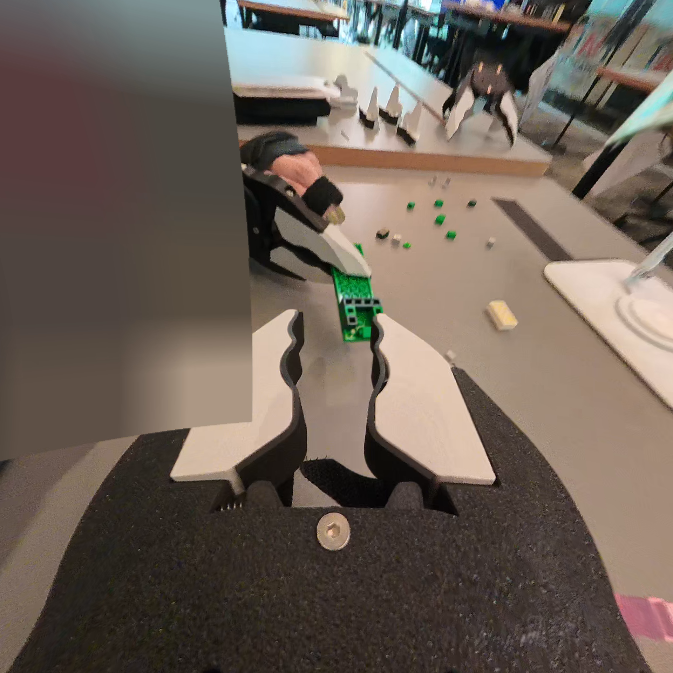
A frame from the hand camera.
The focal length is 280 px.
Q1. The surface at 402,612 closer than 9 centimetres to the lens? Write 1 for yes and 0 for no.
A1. 1

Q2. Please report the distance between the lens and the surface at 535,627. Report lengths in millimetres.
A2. around 40 millimetres

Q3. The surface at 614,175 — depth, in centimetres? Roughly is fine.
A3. around 187 centimetres

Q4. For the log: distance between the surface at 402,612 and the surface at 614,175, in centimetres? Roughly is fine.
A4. around 281 centimetres

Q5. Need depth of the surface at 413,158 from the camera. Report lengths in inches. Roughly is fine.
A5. around 20 inches

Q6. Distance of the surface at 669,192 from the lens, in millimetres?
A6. around 2514 millimetres

